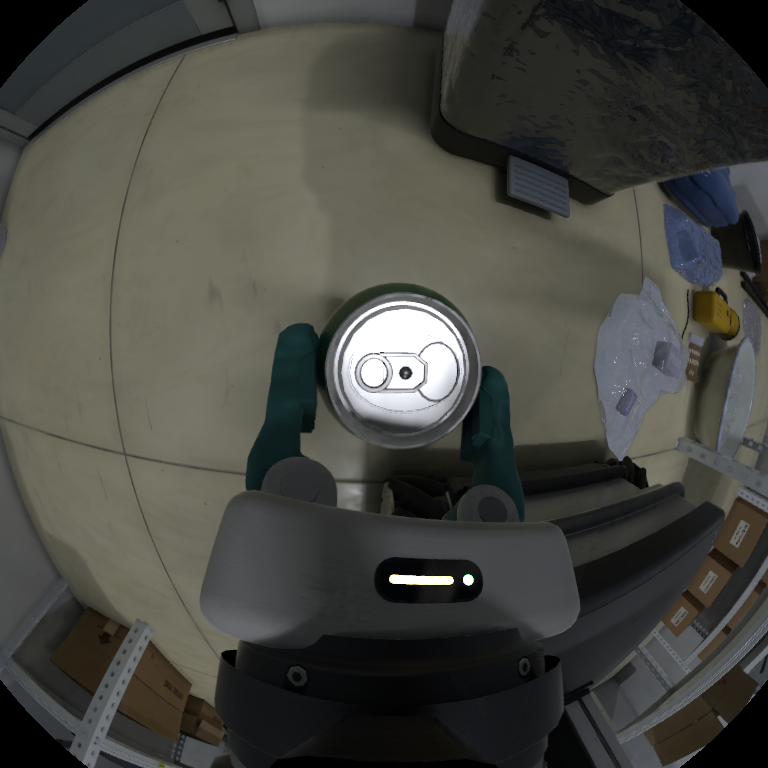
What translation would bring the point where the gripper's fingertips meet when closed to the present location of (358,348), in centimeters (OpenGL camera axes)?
(-1.3, 0.4, 2.5)

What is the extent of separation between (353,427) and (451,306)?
0.184 ft

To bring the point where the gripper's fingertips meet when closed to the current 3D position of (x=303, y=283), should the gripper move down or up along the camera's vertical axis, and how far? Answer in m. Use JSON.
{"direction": "up", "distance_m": 0.100}

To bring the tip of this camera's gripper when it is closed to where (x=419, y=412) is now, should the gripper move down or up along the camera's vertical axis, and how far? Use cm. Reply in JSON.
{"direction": "down", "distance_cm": 1.8}

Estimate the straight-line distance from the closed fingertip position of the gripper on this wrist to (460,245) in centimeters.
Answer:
24.5

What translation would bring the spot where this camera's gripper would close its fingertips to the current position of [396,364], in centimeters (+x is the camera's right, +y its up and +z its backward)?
(-0.1, -0.1, 2.4)

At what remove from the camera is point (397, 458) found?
34.1 cm

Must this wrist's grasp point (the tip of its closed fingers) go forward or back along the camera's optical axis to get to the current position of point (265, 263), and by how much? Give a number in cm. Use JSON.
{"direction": "forward", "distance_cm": 16.1}

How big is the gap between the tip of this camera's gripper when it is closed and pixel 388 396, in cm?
2.4

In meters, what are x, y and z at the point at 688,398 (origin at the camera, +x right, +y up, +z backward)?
(0.670, -0.032, -0.390)

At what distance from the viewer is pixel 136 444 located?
0.307 meters

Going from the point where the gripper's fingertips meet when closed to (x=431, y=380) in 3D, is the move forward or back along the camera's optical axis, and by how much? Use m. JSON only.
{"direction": "back", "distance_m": 0.021}

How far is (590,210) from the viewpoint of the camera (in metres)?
0.300

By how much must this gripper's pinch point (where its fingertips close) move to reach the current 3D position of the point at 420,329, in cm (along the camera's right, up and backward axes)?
(0.8, 1.1, 2.4)

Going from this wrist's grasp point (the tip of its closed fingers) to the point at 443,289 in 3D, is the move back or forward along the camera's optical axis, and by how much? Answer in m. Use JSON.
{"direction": "forward", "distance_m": 0.185}

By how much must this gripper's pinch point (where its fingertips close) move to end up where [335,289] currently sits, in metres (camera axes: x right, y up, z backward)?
(-0.057, 0.093, -0.175)

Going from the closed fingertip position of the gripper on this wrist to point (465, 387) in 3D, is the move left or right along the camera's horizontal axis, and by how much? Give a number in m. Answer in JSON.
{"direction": "right", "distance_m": 0.026}

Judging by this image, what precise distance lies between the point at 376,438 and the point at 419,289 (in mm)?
56

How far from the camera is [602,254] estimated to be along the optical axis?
0.314 metres

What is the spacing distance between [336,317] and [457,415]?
0.185ft
